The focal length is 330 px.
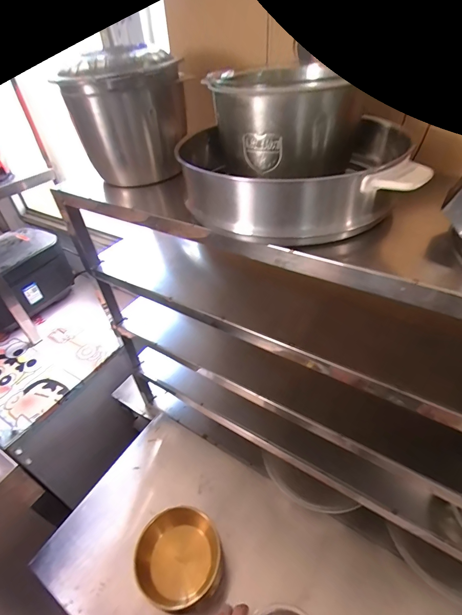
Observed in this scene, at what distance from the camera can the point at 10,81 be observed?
0.770 m

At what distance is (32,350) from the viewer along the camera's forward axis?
1050 millimetres

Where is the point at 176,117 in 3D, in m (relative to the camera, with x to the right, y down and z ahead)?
(-0.083, -0.292, 0.510)

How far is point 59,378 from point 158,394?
0.943 feet

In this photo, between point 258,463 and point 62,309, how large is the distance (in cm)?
87.4

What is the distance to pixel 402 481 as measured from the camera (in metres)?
0.642

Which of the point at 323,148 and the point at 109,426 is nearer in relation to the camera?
the point at 323,148

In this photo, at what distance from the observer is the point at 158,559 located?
58.6cm

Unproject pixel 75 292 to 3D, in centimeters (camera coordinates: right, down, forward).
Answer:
(-58.0, -5.6, 123.7)

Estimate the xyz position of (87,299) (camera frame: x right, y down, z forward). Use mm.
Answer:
(-530, -29, 1222)

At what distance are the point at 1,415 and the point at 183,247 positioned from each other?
66.2 cm

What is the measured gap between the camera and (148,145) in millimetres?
501

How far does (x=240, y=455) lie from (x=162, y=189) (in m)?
0.630

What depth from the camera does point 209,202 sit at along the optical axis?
41.3 centimetres

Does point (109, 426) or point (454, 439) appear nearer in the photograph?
point (454, 439)

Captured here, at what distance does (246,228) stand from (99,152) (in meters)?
0.278

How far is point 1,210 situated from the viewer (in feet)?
3.986

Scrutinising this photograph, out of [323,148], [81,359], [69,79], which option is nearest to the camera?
[323,148]

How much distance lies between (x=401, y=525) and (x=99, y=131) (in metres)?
0.839

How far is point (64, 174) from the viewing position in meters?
1.007

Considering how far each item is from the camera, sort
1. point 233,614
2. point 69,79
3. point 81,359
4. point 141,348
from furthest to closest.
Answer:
point 81,359 → point 141,348 → point 233,614 → point 69,79

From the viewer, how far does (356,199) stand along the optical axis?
1.187 ft

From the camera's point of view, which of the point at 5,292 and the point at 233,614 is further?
the point at 5,292
